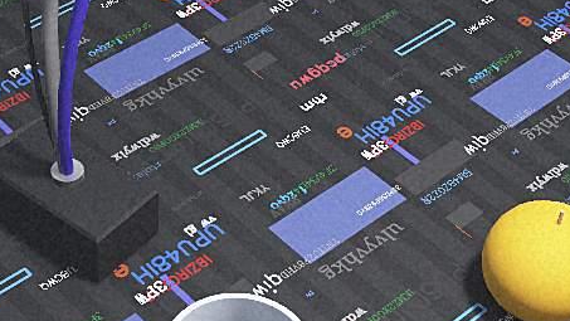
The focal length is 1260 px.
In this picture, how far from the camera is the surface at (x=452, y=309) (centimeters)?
about 77.5 centimeters
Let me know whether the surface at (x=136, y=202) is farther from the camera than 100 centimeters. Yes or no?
no
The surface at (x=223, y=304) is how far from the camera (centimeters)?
about 63.6 centimeters
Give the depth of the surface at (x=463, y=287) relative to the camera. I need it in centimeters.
about 78.7 centimeters
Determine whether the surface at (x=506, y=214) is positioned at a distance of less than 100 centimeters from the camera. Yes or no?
yes
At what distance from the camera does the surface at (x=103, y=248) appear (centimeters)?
about 74.8 centimeters
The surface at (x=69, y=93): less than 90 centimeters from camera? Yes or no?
yes
